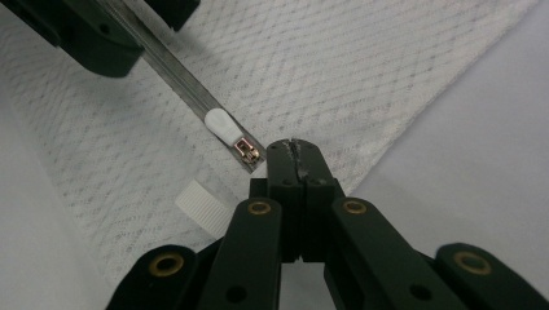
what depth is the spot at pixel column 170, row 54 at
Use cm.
About 14.8 cm from the camera.

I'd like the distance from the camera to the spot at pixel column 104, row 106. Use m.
0.144 m from the camera.

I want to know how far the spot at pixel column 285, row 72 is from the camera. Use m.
Approximately 0.133 m.

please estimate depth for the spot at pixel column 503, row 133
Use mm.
It's roughly 107 mm from the lens.

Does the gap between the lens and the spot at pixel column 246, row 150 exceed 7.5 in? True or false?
false

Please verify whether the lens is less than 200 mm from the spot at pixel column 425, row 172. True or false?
true

